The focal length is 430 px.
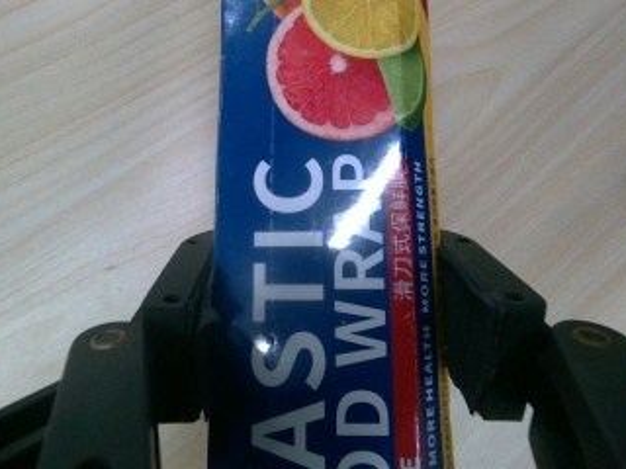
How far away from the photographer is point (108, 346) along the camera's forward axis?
2.52 inches

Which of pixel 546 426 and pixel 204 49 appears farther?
pixel 204 49

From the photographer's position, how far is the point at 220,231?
7.5 centimetres

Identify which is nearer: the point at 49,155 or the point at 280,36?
the point at 280,36

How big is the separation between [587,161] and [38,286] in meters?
0.24

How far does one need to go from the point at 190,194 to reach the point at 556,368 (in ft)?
0.43

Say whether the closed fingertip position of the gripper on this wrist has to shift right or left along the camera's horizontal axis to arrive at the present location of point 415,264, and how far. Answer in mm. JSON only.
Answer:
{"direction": "right", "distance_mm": 17}

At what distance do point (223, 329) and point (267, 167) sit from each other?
0.03 m

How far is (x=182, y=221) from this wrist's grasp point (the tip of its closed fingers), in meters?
0.07

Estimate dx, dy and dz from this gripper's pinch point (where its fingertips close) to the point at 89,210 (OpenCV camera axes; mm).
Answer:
(-84, -17, 37)

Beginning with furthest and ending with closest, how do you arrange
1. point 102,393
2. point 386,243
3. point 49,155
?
1. point 49,155
2. point 386,243
3. point 102,393

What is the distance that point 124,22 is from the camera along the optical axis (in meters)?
0.16

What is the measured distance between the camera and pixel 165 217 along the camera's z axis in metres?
0.16

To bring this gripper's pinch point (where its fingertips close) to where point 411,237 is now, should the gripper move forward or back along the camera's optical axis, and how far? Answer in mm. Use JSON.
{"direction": "back", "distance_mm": 35}

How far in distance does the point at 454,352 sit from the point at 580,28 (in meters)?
0.20

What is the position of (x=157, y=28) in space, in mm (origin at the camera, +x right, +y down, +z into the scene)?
(-62, -82, 164)

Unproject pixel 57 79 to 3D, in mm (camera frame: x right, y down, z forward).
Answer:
(-97, -59, 153)

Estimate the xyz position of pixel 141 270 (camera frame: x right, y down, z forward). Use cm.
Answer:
(-6.3, 1.3, 15.2)

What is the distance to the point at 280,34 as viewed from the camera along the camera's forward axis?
0.09 meters

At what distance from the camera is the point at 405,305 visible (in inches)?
2.96

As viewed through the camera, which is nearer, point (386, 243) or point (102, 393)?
point (102, 393)

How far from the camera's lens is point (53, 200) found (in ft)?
0.49

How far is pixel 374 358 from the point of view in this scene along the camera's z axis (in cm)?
7.2

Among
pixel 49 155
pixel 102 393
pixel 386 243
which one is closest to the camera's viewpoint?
pixel 102 393

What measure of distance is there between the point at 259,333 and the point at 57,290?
11.1 cm

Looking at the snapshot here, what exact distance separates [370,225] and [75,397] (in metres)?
0.05

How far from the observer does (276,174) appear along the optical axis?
78 millimetres
